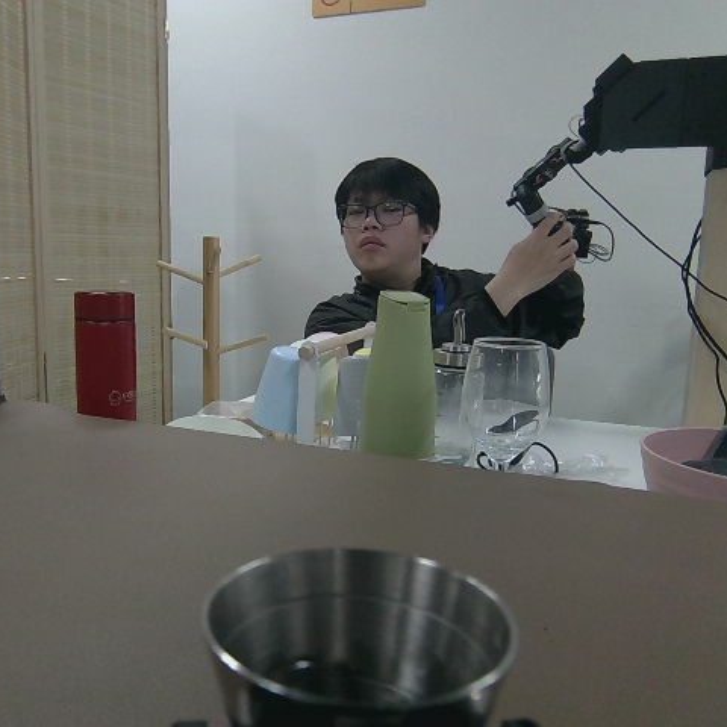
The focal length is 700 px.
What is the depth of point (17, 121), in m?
1.50
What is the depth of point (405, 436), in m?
0.64
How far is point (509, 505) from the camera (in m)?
0.48
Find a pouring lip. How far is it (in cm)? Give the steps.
Pixel: (494, 674)
Endpoints: (201, 622), (517, 637)
Apparent size = √((517 − 201)² + (637 − 622)²) = 316 px
Physical size ≈ 8.2 cm
Depth = focal length × physical size ÷ apparent size = 700 × 8.2 ÷ 316 = 18.2 cm
